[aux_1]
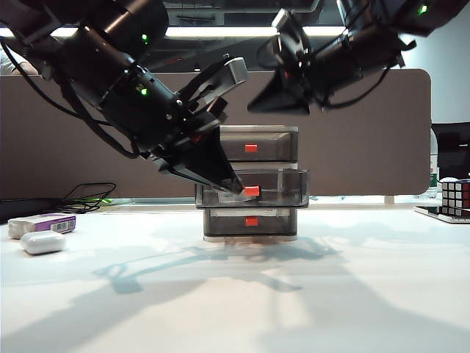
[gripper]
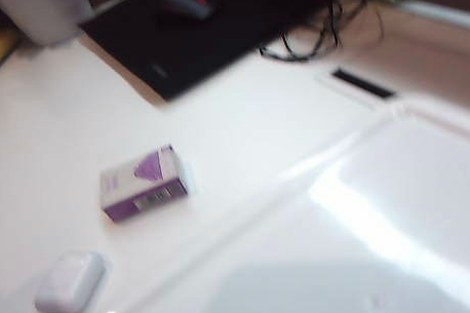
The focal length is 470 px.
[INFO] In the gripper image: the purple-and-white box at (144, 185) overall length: 7.9 centimetres
